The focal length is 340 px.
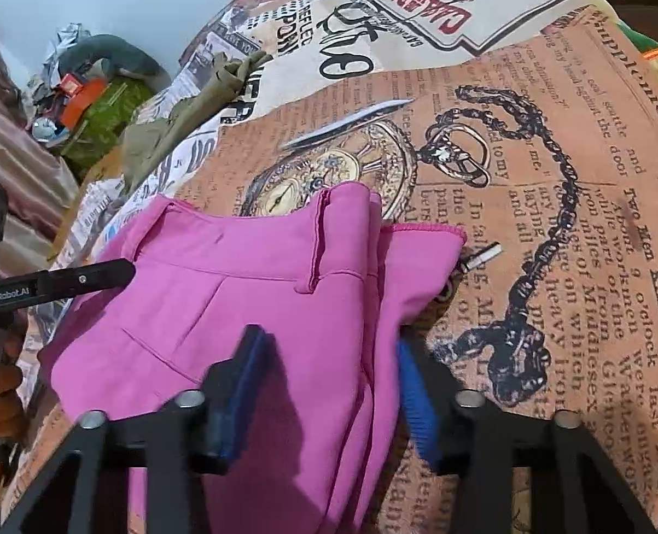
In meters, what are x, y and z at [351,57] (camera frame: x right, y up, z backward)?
(0.022, 0.201, -0.280)

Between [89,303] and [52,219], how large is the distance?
171.6cm

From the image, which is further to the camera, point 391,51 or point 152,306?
point 391,51

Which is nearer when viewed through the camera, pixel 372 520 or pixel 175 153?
pixel 372 520

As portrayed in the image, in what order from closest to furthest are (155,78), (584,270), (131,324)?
(584,270), (131,324), (155,78)

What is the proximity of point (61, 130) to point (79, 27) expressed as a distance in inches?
22.71

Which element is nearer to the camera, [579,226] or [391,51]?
[579,226]

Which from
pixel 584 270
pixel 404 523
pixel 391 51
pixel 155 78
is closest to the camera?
pixel 404 523

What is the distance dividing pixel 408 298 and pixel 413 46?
0.264 meters

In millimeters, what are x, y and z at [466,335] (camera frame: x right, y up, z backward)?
(51, -26, -117)

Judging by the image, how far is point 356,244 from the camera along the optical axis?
0.134 metres

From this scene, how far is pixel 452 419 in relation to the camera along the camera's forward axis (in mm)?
70

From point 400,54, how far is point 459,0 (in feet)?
0.388

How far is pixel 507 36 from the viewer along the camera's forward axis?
8.14 inches

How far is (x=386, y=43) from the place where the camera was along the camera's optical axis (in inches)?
10.71

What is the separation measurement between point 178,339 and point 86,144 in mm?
1703

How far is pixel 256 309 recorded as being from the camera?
0.137m

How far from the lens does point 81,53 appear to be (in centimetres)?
105.0

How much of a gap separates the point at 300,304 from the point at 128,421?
0.077m

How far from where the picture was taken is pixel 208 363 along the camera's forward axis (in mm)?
131

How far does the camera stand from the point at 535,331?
0.109m

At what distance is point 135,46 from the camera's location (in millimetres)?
1238

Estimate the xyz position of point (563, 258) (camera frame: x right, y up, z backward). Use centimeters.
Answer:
(10.2, 0.3, -12.1)
